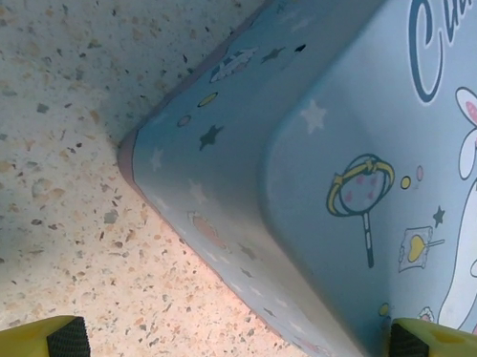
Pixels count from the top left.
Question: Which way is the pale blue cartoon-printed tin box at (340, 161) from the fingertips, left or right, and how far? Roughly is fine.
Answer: Right by 2 centimeters

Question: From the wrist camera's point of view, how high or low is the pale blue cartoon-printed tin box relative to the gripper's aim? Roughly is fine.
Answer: Up by 5 centimeters

